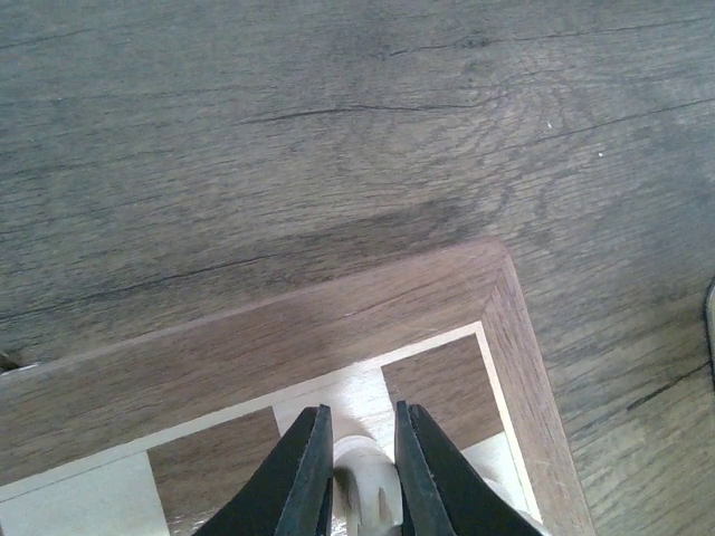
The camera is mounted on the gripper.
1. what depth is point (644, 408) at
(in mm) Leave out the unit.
175
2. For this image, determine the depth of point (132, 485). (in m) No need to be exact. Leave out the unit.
0.10
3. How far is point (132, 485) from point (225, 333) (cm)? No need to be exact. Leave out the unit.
4
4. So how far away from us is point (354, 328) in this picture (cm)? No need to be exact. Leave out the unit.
12
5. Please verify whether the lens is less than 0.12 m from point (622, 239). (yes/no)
no
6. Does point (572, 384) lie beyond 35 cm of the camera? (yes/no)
no
